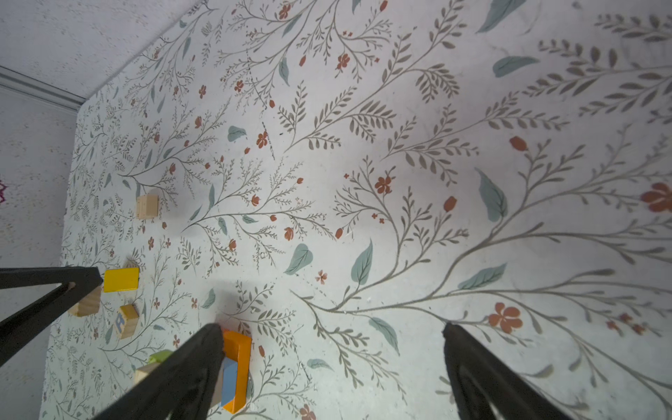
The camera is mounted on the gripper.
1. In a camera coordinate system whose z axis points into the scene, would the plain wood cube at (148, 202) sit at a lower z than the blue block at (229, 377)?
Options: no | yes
no
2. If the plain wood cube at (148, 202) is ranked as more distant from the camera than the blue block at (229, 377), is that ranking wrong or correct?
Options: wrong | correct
correct
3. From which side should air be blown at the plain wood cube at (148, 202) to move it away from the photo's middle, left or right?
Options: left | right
right
